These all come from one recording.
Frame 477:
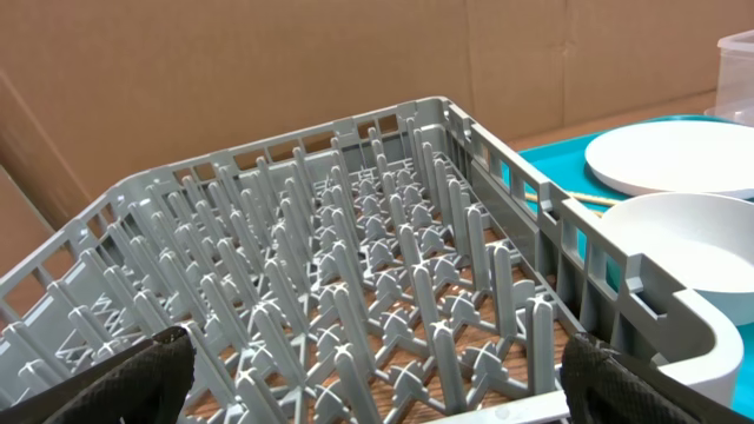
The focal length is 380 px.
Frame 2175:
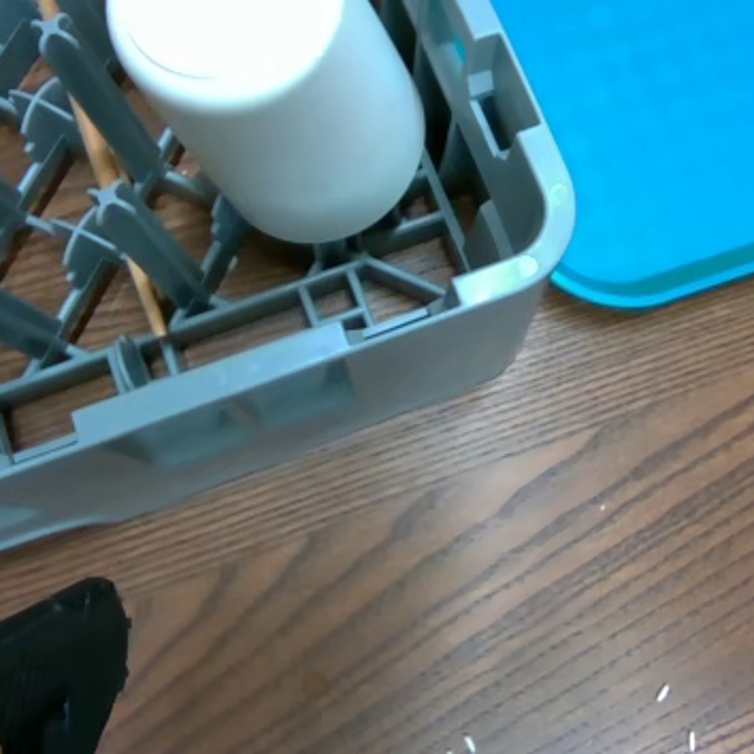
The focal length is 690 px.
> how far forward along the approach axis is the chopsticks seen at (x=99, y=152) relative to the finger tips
7.1 inches.
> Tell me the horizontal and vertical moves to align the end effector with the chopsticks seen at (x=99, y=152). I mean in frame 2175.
Left by 5.0 inches and up by 1.4 inches.
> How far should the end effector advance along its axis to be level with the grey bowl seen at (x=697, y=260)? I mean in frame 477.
7.4 inches.
